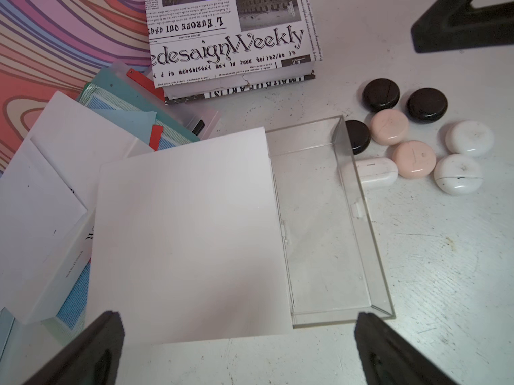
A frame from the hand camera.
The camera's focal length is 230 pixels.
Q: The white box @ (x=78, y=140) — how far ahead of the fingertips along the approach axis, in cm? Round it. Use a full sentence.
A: The remaining forward travel before the fingers are even with the white box @ (x=78, y=140) is 26 cm.
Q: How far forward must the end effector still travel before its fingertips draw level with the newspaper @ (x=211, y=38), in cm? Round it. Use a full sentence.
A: The fingertips would draw level with the newspaper @ (x=211, y=38) after a forward move of 34 cm.
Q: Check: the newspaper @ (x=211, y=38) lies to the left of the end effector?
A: Yes.
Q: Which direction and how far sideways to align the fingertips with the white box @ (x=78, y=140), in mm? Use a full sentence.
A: Seen from the wrist camera, the white box @ (x=78, y=140) is offset from the fingertips by 241 mm left.
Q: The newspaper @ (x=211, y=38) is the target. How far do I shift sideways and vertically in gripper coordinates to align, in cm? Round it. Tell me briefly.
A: You'd move 6 cm left and 14 cm up.
